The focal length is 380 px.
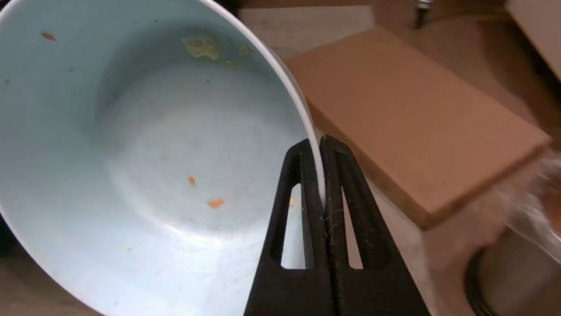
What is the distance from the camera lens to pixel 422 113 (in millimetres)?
1063

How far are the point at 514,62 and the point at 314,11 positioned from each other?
82.3 cm

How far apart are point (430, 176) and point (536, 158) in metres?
0.384

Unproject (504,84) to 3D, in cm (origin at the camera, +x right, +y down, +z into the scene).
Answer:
(78.7, -25.9, 130.7)

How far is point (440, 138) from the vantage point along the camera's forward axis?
99.9 centimetres

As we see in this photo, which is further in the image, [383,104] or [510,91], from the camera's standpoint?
[510,91]

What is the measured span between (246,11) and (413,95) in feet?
2.975

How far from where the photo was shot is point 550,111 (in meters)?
1.219

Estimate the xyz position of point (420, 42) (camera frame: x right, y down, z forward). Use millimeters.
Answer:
(552, -455, 1480)

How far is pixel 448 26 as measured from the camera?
1.550 metres

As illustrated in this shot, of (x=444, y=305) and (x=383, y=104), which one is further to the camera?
(x=383, y=104)

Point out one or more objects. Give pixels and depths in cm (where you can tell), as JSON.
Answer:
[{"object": "nearly emptied pale blue dish", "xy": [146, 152]}, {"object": "trash bin", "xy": [548, 280], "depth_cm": 59.4}]

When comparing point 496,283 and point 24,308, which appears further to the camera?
point 24,308

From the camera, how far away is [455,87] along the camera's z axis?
1.131m

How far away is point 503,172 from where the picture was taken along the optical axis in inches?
37.40

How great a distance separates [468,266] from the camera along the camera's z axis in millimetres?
843

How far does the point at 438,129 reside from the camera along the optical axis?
101.9 cm

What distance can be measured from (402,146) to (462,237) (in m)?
0.269
